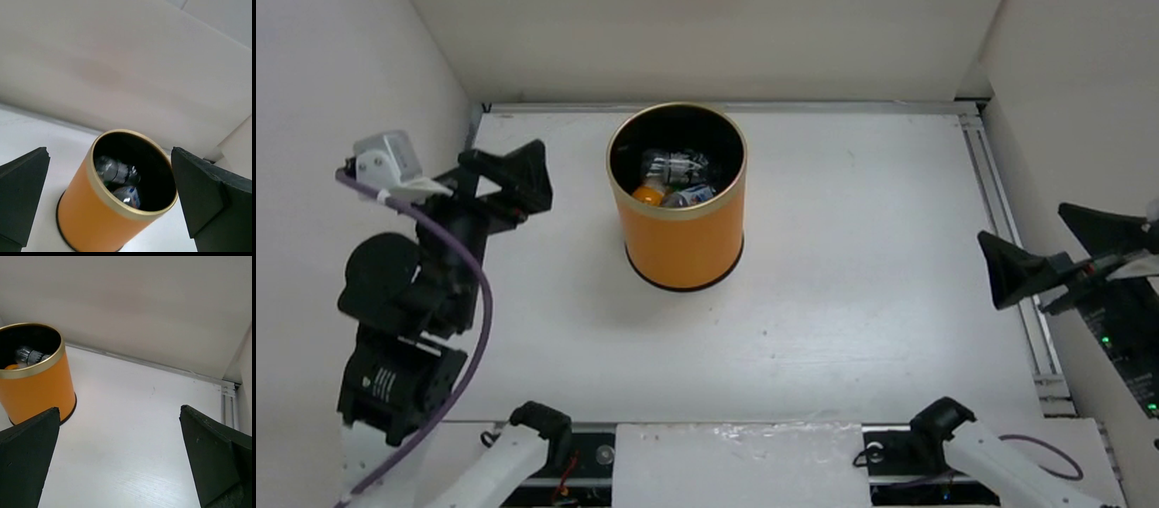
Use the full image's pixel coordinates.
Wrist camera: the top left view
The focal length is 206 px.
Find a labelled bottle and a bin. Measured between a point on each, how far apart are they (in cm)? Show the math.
Labelled bottle: pixel (128, 195), depth ~ 47.0 cm
Bin: pixel (89, 215), depth ~ 42.6 cm
Gap in the image plane ~ 8.9 cm
Depth gap = 47.0 - 42.6 = 4.4 cm
Total distance = sqrt(gap in the image plane**2 + depth gap**2) = sqrt(8.9**2 + 4.4**2) = 9.9 cm
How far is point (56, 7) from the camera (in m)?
0.587
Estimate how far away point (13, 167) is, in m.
0.102
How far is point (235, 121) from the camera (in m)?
0.937
